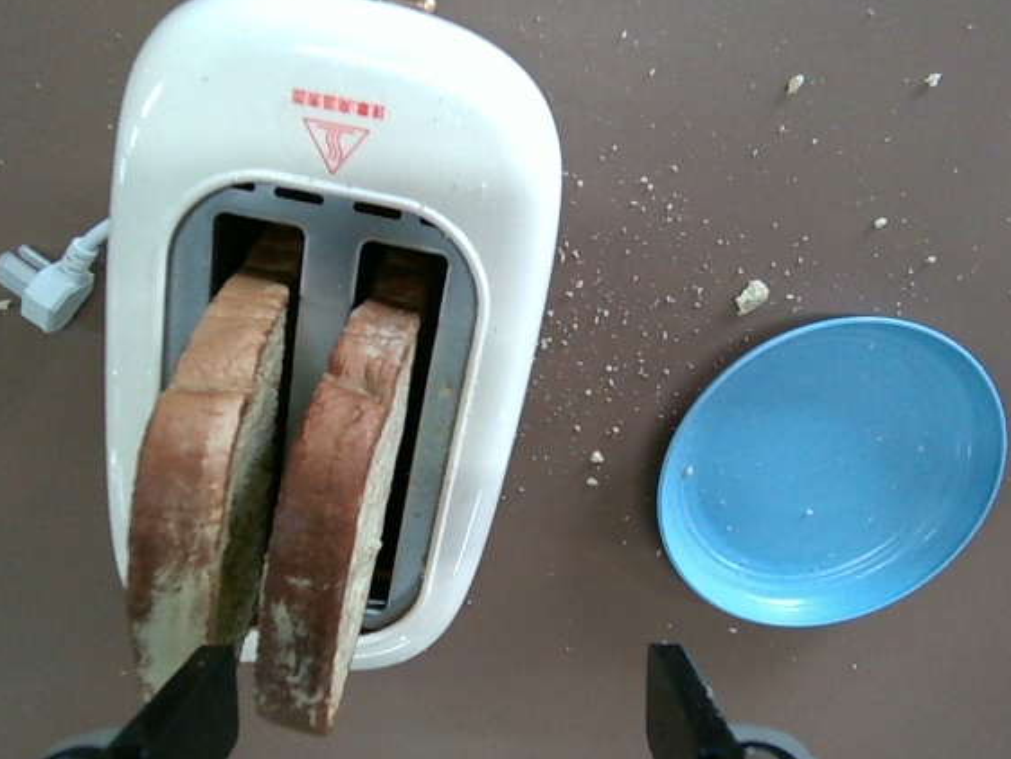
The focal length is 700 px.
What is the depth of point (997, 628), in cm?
46.7
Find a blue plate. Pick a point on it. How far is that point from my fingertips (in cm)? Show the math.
Where the fingertips would meet: at (444, 659), depth ~ 16.4 cm
Blue plate: at (832, 470), depth ~ 40.7 cm
Ahead = object depth - fingertip depth = 40.7 - 16.4 = 24.3 cm
Right of the fingertips ~ 21.2 cm
Down from the fingertips ~ -1.9 cm
Total distance = sqrt(ahead**2 + right**2 + down**2) = sqrt(24.3**2 + 21.2**2 + (-1.9)**2) = 32.3 cm
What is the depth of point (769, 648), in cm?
46.4
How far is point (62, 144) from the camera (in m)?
0.326
